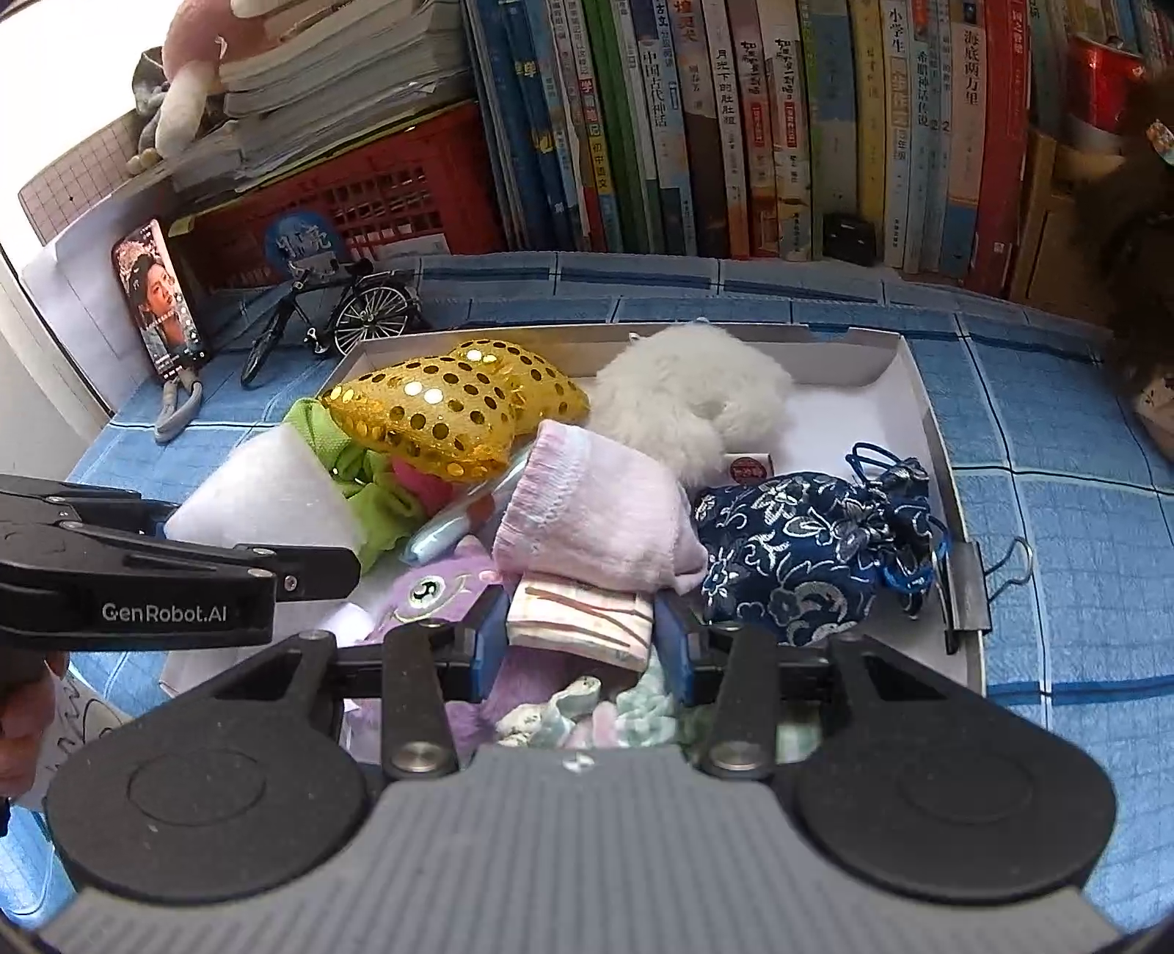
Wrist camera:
1. If the propped phone near <161, 293> and the binder clip near <968, 587> swapped places, which way would the propped phone near <161, 293> have to move across the image, right or left?
right
2. If you scatter-plot the objects' pixel coordinates on matplotlib's default y-up axes without inverting them, which of the navy floral pouch near <793, 557> or the propped phone near <161, 293> is plotted lower?
the propped phone
3. If a loop walks image rows from top to bottom, which of the navy floral pouch near <793, 557> or the propped phone near <161, 293> does it hit last?
the navy floral pouch
4. If the binder clip near <968, 587> gets towed away from the middle of the image, which side goes last, left or right?
left
5. Should a gripper that must stay clear of the navy floral pouch near <793, 557> avoid moving right from the propped phone near <161, 293>, as seen by the camera?
yes
6. With depth measured from the camera, does `depth(the propped phone near <161, 293>) > depth(the navy floral pouch near <793, 557>)` hold?
yes
